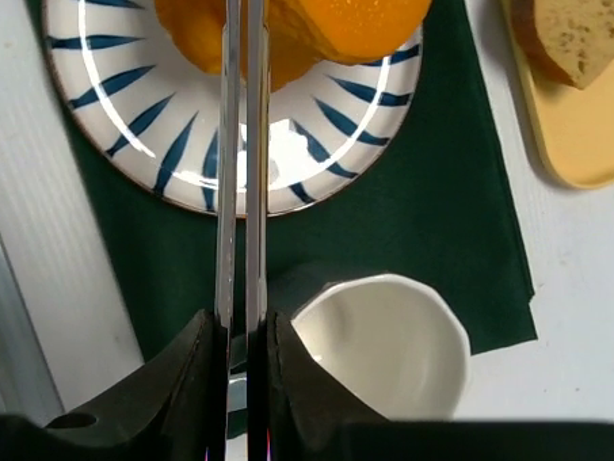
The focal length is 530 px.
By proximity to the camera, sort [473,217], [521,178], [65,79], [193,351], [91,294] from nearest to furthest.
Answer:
[193,351] < [65,79] < [91,294] < [473,217] < [521,178]

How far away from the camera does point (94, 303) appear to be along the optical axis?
290 millimetres

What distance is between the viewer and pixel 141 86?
28.2 cm

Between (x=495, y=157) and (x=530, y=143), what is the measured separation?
2.06 inches

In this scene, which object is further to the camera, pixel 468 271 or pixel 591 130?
pixel 591 130

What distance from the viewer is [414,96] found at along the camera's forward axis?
318mm

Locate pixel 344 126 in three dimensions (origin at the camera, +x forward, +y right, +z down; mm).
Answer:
(311, 21, -59)

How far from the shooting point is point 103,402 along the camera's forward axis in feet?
0.26

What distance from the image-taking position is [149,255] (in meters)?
0.29

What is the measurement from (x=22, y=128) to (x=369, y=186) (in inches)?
7.73

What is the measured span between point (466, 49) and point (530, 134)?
0.08 metres

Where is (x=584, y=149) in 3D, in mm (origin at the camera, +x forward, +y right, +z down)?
(369, 184, -53)

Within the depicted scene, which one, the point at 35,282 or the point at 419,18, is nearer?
the point at 419,18

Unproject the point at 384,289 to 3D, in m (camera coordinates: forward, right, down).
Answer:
(0.217, 0.031, 0.024)

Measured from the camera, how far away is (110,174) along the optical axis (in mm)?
285

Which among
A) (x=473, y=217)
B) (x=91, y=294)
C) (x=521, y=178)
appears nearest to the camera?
(x=91, y=294)

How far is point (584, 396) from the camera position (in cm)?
38.0

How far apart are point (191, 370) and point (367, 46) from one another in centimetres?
15.9

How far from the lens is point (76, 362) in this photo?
28.8cm

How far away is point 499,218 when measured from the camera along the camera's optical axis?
0.33m

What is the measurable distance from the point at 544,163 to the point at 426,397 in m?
0.21

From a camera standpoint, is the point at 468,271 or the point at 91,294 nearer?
the point at 91,294

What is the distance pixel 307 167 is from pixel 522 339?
16.8 cm
